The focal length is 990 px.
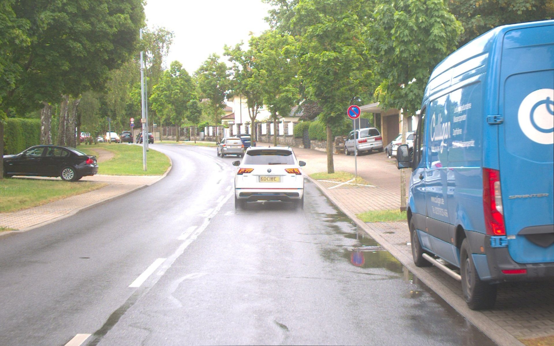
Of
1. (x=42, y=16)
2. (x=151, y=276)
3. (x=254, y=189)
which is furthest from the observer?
(x=42, y=16)

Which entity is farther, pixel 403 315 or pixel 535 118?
pixel 403 315

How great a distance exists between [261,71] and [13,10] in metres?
54.2

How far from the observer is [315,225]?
20.9 meters

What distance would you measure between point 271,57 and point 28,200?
43.3 m

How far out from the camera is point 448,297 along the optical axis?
34.8ft

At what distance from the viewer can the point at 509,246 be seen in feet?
27.0

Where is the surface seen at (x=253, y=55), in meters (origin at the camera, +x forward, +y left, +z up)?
(79.86, 1.78, 9.19)

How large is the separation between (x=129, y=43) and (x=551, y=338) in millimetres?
28673

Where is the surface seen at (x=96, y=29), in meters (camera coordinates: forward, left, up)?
(32.15, 5.80, 4.53)

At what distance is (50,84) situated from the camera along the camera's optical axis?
1309 inches

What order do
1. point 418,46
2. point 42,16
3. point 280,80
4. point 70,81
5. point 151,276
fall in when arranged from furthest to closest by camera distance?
point 280,80, point 70,81, point 42,16, point 418,46, point 151,276

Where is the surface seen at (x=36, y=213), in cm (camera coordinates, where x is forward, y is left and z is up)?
(2350, 567, -105)

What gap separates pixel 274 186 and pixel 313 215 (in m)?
1.52

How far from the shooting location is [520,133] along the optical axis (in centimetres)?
827

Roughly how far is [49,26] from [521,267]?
69.8 ft

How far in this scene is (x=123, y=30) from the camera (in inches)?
1300

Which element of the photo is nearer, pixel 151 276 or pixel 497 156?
pixel 497 156

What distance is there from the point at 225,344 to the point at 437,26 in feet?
46.9

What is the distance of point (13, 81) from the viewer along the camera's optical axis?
2571 centimetres

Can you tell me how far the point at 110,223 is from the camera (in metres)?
21.5

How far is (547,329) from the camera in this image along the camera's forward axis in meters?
8.45

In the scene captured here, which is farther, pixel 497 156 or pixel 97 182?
pixel 97 182
